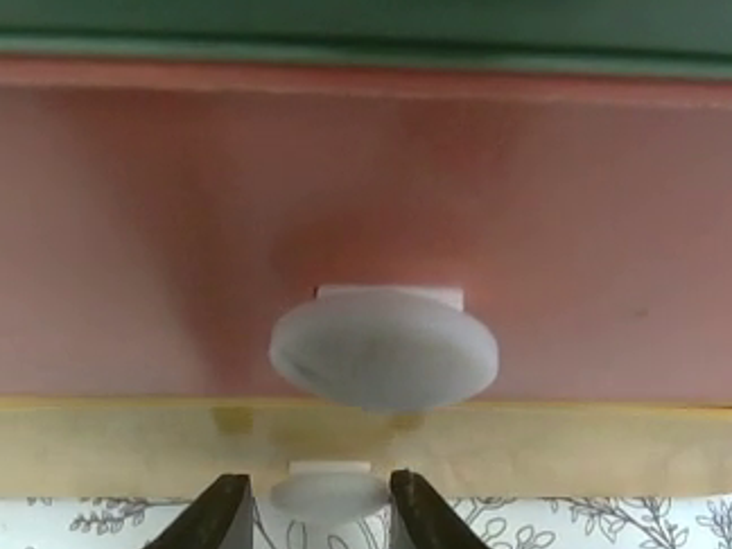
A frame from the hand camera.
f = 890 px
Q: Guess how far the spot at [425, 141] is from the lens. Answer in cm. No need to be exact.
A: 6 centimeters
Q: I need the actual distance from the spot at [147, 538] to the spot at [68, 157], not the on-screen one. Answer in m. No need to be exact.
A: 0.14 meters
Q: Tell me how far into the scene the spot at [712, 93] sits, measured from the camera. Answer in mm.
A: 62 millimeters
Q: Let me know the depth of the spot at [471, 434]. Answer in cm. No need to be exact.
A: 13 centimeters
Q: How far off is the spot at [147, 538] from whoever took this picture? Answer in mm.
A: 182 millimeters
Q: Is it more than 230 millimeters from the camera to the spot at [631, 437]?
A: No
